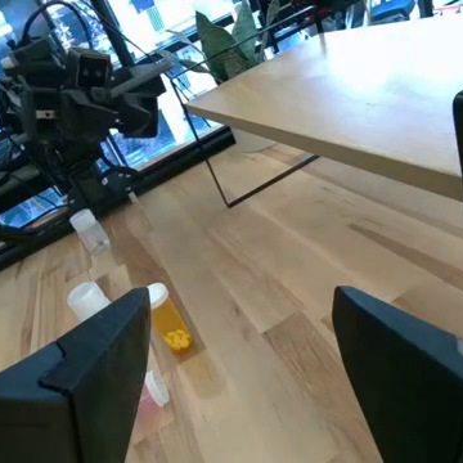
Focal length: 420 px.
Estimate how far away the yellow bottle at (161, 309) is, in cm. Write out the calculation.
Actual size ~ 6.5 cm
Endpoints: (149, 286), (183, 351)
Size in the image = sqrt((183 - 149)**2 + (351 - 286)**2) = 73 px
Depth = focal length * actual size / size in the image = 420 * 6.5 / 73 = 37.4 cm
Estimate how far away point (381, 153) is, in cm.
19.0
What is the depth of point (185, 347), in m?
0.358
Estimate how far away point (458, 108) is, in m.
0.133
